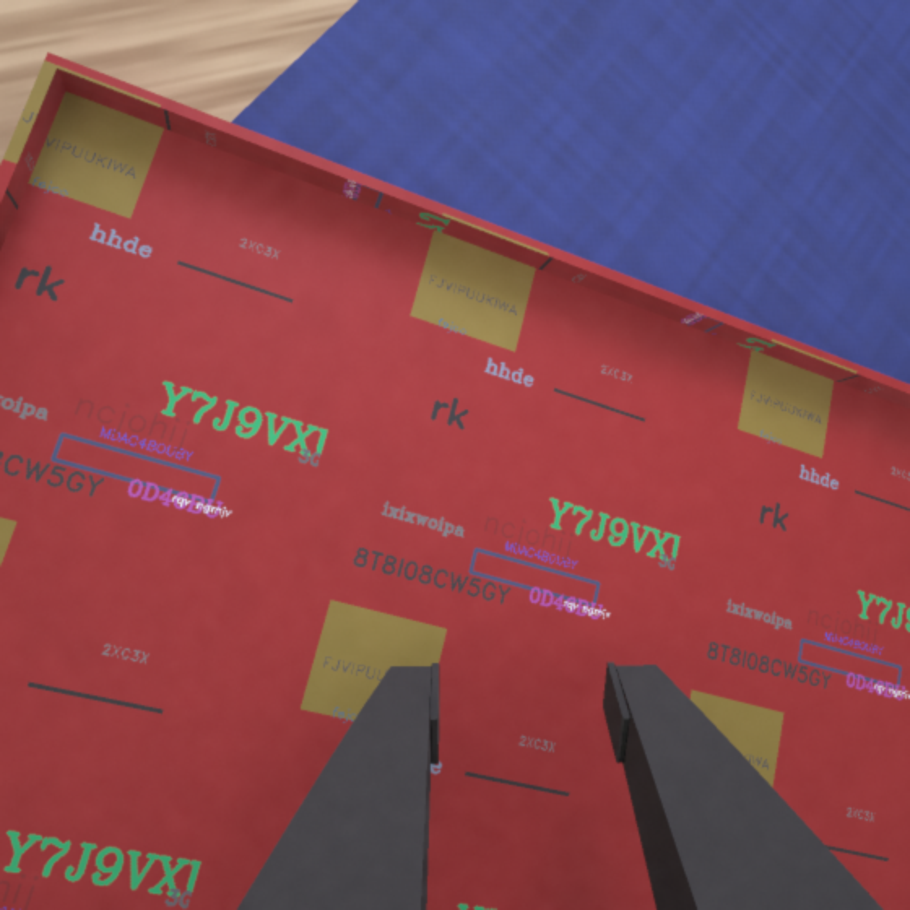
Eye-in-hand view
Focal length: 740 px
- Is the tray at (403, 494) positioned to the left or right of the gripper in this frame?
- left
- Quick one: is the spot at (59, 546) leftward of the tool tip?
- yep
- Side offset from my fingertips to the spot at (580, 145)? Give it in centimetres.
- right: 1.8 cm
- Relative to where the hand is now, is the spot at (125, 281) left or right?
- left
